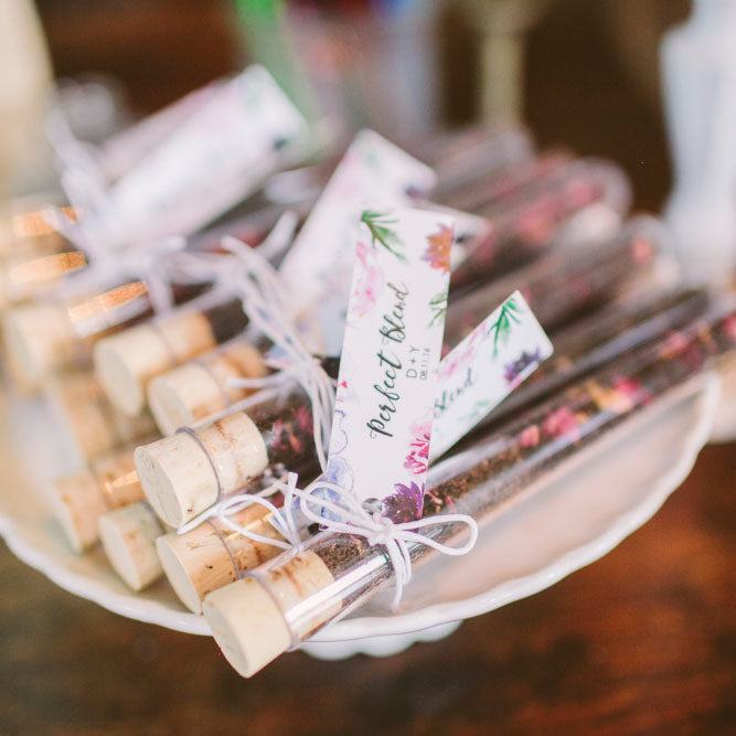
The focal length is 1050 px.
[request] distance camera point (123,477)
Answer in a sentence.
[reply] Its depth is about 25.2 centimetres.
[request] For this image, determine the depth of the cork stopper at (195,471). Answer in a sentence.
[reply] It's 22.2 centimetres away.
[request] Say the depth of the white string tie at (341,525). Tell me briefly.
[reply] 21.9 centimetres or so.
